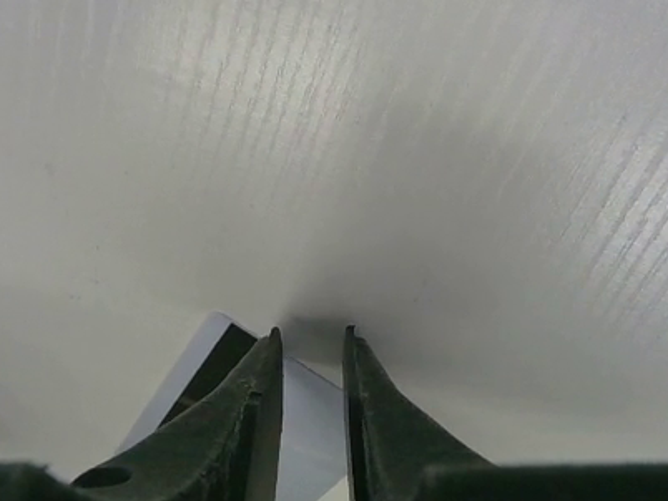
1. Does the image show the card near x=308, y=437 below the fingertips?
yes
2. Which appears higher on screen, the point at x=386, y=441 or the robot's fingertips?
the robot's fingertips
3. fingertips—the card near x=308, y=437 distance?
0.032 m
